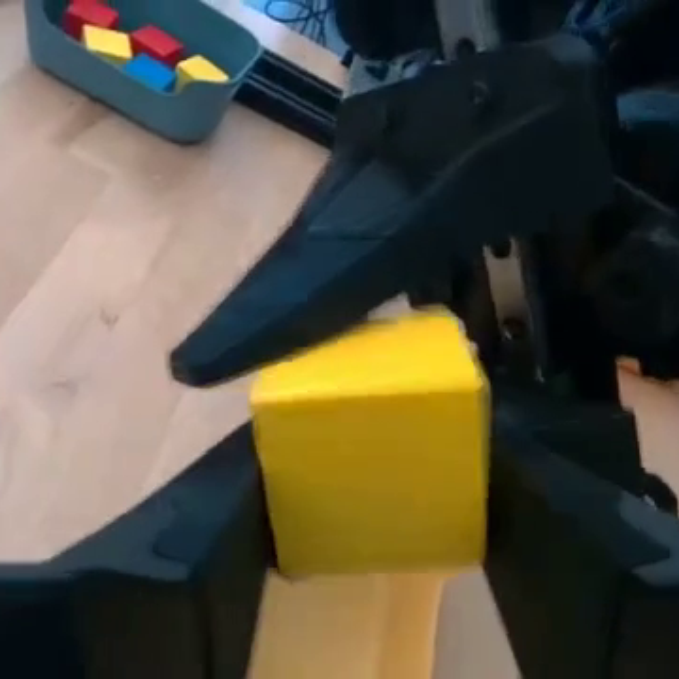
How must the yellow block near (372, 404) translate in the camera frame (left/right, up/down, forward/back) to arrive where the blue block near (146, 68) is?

left by 125 millimetres, up by 203 millimetres and forward by 351 millimetres

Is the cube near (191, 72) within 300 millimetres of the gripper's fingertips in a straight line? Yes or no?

no

